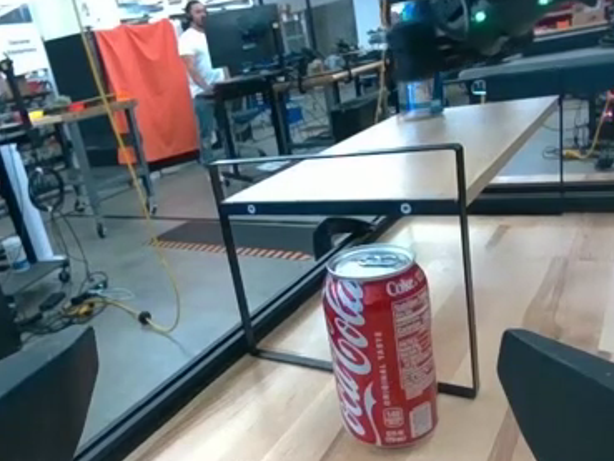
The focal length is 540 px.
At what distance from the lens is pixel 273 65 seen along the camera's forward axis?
462.6 centimetres

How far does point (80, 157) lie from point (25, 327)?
87.03 inches

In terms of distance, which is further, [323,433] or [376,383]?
[323,433]

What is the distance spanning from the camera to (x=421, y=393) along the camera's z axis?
1.106 ft

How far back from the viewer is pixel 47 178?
4748 mm

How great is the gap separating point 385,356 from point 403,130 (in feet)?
1.14

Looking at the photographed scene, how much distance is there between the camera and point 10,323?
2490mm

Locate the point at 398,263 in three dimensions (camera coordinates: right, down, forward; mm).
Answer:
(53, 20, 327)

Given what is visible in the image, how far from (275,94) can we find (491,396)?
4.56m

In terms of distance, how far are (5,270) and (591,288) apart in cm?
368.2

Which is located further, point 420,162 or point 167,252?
point 167,252

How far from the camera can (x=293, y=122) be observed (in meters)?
5.09

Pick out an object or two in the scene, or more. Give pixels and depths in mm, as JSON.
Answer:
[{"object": "red cola can", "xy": [383, 348], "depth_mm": 320}]

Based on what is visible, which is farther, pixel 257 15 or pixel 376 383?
pixel 257 15

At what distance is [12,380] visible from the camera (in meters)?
0.07

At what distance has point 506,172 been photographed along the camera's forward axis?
0.80 metres

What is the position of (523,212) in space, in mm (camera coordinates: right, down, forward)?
(273, -22, 720)

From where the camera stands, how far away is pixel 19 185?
340.5 centimetres
